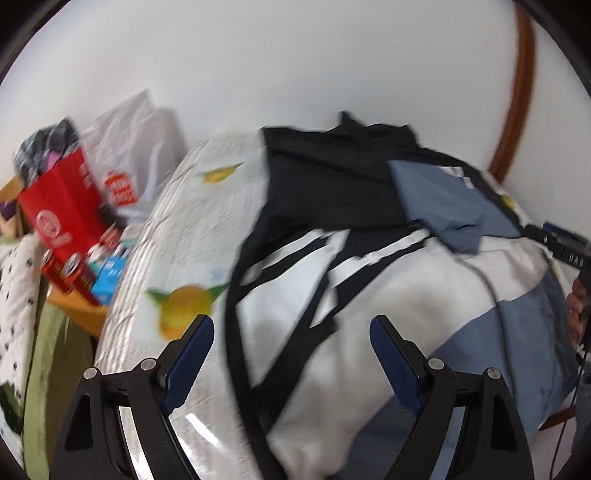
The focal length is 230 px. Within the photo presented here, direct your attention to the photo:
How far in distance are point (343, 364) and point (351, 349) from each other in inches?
0.59

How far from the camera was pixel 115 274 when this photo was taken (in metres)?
0.331

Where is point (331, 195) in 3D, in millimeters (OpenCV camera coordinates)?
(55, -85, 306)

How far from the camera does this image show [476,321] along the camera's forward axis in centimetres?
15.8

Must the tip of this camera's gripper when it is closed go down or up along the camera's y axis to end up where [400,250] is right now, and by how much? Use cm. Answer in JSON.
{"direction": "up", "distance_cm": 4.1}

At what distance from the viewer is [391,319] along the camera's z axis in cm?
18.1

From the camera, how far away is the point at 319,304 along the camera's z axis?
17.2 cm

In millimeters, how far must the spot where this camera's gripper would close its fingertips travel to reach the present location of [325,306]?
52

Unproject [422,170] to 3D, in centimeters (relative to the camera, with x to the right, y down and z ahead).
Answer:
(24.9, -16.3, 36.2)

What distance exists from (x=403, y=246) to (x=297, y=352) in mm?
179

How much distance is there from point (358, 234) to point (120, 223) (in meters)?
0.582

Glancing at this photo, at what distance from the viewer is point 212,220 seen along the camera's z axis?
10.48 inches

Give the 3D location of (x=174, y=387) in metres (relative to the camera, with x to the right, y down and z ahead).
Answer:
(-0.041, 0.046, 0.062)

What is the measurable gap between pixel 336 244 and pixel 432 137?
53.0cm

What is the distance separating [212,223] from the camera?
10.35 inches

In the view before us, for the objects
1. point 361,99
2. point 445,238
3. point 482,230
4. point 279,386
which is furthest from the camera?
point 361,99

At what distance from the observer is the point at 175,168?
481 mm

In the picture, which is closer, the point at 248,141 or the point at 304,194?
the point at 304,194

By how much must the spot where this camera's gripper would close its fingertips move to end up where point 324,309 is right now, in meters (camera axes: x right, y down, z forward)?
(0.025, 0.007, 0.040)

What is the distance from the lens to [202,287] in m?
0.205

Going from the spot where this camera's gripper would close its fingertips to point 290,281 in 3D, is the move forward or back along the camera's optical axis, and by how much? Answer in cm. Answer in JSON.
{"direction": "forward", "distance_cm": 5.9}

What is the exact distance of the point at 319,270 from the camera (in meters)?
0.201

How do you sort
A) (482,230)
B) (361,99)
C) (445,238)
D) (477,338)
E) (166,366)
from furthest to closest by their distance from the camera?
(361,99), (482,230), (445,238), (477,338), (166,366)

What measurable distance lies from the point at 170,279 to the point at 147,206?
36.0cm

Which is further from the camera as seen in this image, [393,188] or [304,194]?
[393,188]

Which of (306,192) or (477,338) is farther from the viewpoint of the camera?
(306,192)

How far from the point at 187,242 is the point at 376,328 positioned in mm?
220
